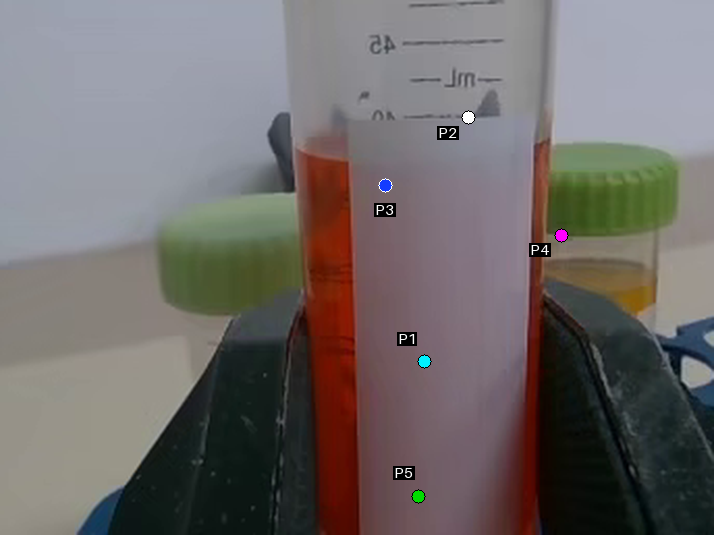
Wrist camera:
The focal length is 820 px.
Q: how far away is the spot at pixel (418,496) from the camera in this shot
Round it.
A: approximately 3 inches
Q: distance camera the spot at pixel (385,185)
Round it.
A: approximately 3 inches
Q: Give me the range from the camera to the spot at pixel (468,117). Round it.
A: approximately 3 inches
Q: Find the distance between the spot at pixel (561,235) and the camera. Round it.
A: approximately 6 inches
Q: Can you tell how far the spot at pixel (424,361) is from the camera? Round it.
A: approximately 3 inches
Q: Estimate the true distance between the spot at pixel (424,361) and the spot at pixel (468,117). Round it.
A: approximately 1 inch
